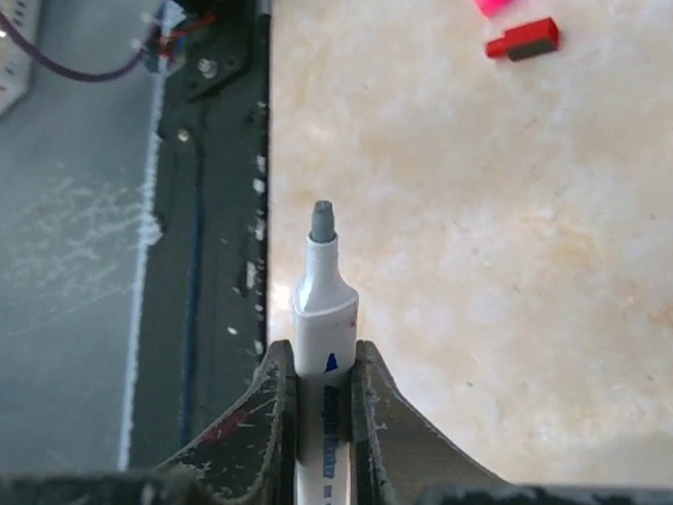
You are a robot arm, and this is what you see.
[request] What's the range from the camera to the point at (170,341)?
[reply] 40.0 cm
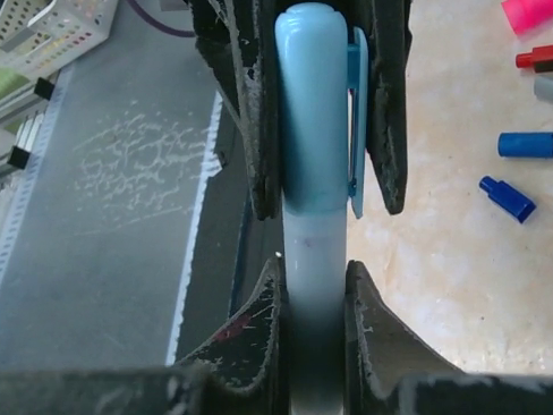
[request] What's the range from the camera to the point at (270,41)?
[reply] 9.4 cm
